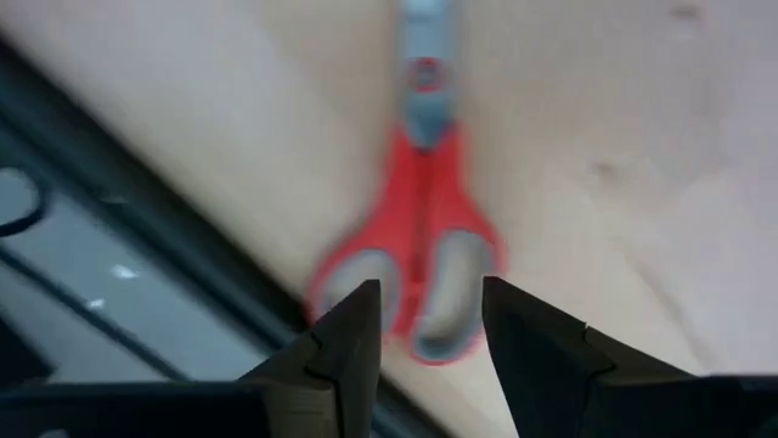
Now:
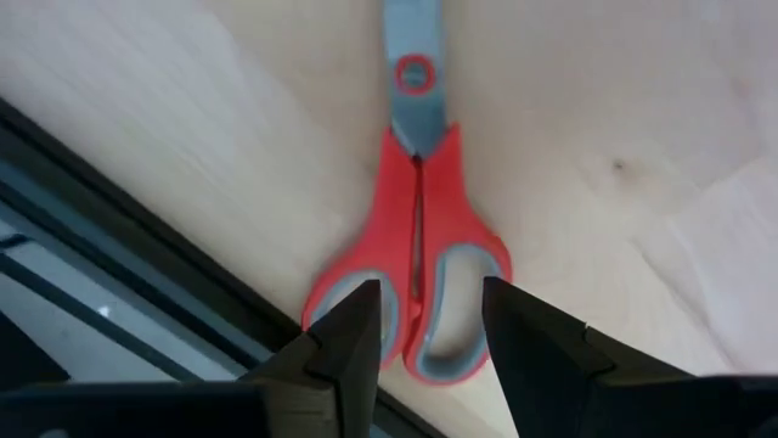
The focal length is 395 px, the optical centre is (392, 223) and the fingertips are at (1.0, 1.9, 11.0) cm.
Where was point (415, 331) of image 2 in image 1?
[413, 310]
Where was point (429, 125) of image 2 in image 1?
[437, 122]
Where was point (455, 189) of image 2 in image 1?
[456, 182]
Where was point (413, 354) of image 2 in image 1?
[411, 333]
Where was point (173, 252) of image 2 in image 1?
[191, 226]
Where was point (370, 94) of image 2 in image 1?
[383, 90]
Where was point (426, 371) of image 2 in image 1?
[421, 350]
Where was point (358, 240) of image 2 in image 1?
[363, 224]
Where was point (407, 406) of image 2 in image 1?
[402, 386]
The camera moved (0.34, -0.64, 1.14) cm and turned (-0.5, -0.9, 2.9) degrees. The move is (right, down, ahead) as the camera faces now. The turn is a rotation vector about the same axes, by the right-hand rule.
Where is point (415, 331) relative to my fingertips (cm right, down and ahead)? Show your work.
In image 1: (413, 310)
Lens distortion: small
Without the rotation = (413, 310) rotated by (0.5, 0.9, -2.9) degrees = (423, 305)
Disparity in y = 305 - 331 = -26 px
Pixels from centre = 305 - 223 = 82 px
Depth = (focal length × move down - pixels from centre × move ahead) / disparity = (395 × (-0.64) - 82 × 1.14) / (-26) = (-252.8 - 93.48) / (-26) = -346.28 / (-26) = 13.3 cm
Right of the camera = (x - centre x) × depth / focal length = (415 - 392) × 13.3 / 395 = 0.8 cm
Down from the camera = (y - centre y) × depth / focal length = (331 - 223) × 13.3 / 395 = 3.6 cm
Offset = (right, down, depth) - fingertips = (0.8, 3.6, 13.3) - (1.0, 1.9, 11.0) = (-0.2, 1.7, 2.3) cm
Between the fingers? no
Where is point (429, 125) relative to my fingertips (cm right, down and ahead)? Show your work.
In image 1: (437, 122)
Lens distortion: small
Without the rotation = (437, 122) rotated by (0.5, 0.9, -2.9) degrees = (438, 116)
Disparity in x = 438 - 429 = 9 px, too small to triangulate
Depth by eye ≈ 11.3 cm
Right of the camera = (x - centre x) × depth / focal length = (429 - 392) × 11.3 / 395 = 1.1 cm
Down from the camera = (y - centre y) × depth / focal length = (125 - 223) × 11.3 / 395 = -2.8 cm
Offset = (right, down, depth) - fingertips = (1.1, -2.8, 11.3) - (1.0, 1.9, 11.0) = (0.1, -4.7, 0.3) cm
Between the fingers? no
